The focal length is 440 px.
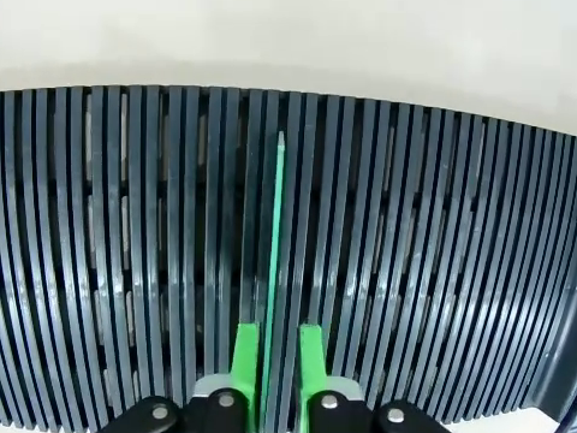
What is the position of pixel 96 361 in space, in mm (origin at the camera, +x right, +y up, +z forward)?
(-91, -69, 183)

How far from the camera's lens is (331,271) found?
19.2 cm

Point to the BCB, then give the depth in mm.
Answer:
[274,224], 168 mm

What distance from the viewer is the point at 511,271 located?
208 mm

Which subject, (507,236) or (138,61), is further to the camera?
(507,236)

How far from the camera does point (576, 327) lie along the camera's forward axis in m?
0.219

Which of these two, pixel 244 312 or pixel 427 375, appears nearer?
pixel 244 312

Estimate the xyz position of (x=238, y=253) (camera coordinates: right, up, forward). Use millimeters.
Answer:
(-22, -16, 185)

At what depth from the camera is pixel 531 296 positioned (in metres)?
0.214

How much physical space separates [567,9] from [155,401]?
11.19 inches

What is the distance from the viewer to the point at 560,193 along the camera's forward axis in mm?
201

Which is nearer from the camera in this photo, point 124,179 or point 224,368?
point 124,179

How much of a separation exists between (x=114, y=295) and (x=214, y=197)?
0.063 metres

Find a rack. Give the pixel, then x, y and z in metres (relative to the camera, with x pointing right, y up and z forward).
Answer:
[69,236], at (-0.093, -0.008, 0.167)

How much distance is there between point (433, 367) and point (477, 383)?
0.134 ft

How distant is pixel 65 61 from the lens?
168 mm

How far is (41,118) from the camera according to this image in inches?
6.03

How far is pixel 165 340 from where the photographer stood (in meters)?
0.191

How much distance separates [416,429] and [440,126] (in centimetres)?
13.6
